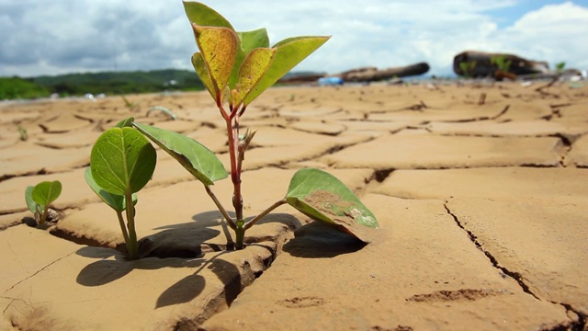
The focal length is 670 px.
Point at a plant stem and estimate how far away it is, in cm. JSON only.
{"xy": [233, 167], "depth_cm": 33.5}
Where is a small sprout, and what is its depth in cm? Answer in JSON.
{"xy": [122, 176], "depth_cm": 32.0}
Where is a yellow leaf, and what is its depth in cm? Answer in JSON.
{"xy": [217, 53], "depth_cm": 28.8}
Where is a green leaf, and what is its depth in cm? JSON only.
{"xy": [186, 154], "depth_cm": 32.5}
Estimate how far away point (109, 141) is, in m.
0.311
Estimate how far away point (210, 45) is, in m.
0.284
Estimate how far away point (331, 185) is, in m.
0.348
